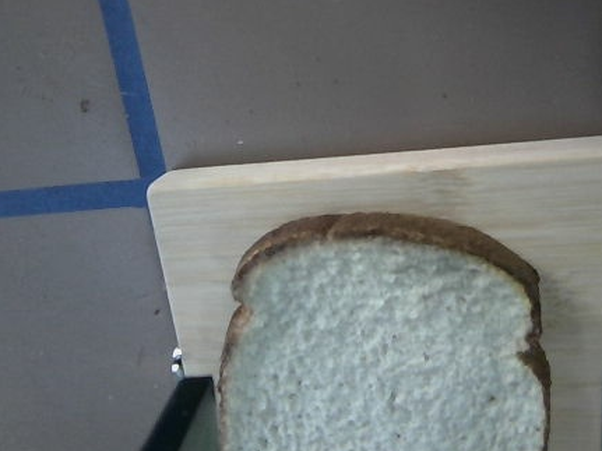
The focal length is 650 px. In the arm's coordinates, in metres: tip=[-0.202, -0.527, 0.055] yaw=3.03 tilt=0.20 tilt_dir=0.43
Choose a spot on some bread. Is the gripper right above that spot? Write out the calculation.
Bread: pixel (384, 363)
Spot straight below the gripper: (415, 335)
Gap right in the image: about -0.009 m
Gap up in the image: about -0.010 m
Image right, in the arm's axes = (cos(yaw), sin(yaw)) = (cos(3.03), sin(3.03)) = (-0.994, 0.111)
Image up, in the arm's axes = (-sin(yaw), cos(yaw)) = (-0.111, -0.994)
Move = gap right * image right + gap up * image up = -0.009 * (-0.994, 0.111) + (-0.010) * (-0.111, -0.994) = (0.010, 0.009) m
Goal = tip + move = (-0.202, -0.527) + (0.010, 0.009) = (-0.192, -0.518) m
Length of the move = sqrt(0.010^2 + 0.009^2) = 0.013 m
Lined up (within 0.02 m)? 0.013 < 0.02, so yes
